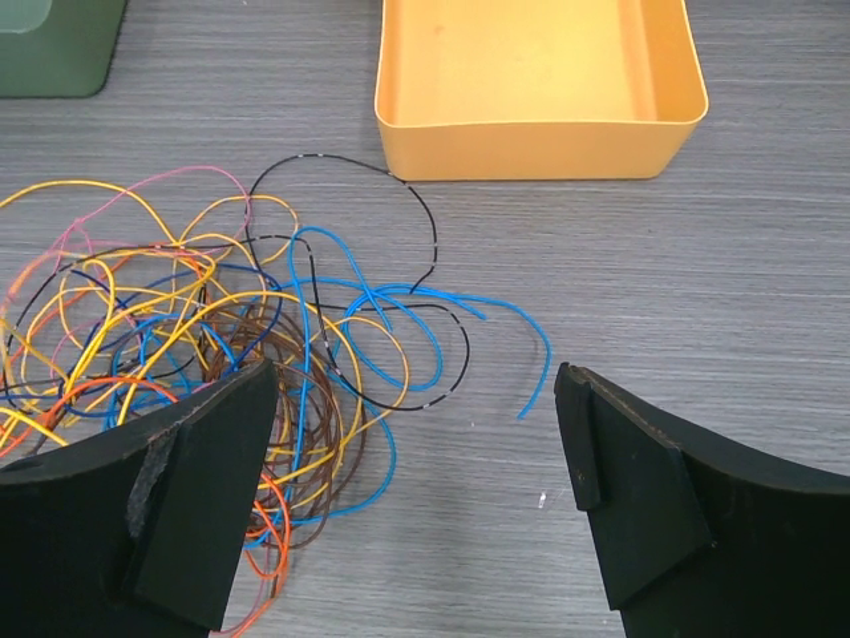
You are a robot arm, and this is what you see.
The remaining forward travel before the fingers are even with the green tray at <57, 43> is 0.26 meters.
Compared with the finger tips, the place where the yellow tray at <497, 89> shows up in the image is higher.
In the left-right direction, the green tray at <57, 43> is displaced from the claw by 0.23 meters left.
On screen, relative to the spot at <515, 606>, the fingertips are higher.
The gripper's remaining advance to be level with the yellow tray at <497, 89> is 0.27 meters.
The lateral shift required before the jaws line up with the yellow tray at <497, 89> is 0.05 meters right.
